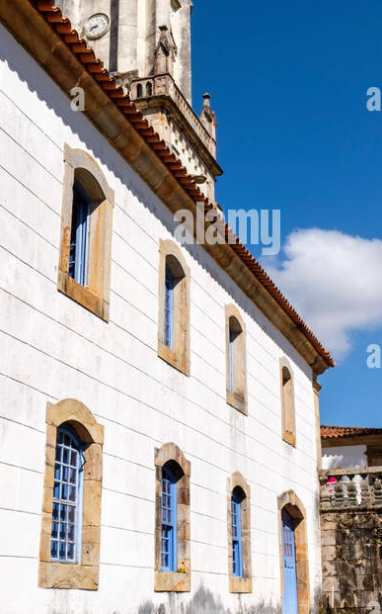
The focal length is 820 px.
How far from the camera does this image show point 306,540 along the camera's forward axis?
55.7 ft

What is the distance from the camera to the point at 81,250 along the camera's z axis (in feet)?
30.5

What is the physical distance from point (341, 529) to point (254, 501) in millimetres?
4191

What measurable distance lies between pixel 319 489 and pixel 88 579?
11004 mm

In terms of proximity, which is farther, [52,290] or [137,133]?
[137,133]

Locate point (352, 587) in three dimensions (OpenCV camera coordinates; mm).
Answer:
(3394, 5847, 17222)

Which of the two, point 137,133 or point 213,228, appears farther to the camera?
point 213,228

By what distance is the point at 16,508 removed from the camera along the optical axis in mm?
7107

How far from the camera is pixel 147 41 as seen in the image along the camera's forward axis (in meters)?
25.2

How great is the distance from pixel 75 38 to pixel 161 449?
5.08 metres

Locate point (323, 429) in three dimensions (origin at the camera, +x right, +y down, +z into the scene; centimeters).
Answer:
(509, 468, 3141)

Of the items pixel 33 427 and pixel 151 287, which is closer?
pixel 33 427

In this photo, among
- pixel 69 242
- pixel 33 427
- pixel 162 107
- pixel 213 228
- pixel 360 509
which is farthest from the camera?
pixel 162 107

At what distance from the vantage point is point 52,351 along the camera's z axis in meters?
8.03

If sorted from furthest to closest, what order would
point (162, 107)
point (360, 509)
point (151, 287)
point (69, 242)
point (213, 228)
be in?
point (162, 107), point (360, 509), point (213, 228), point (151, 287), point (69, 242)

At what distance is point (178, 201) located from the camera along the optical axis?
1177 centimetres

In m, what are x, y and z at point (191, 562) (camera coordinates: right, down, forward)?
(0.02, 3.42, 11.18)

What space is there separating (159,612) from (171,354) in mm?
3234

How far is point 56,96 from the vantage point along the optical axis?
8740mm

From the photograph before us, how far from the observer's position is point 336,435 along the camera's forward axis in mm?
30956

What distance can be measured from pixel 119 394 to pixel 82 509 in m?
1.49

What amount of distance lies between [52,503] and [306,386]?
1234 cm

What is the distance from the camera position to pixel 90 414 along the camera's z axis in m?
8.62
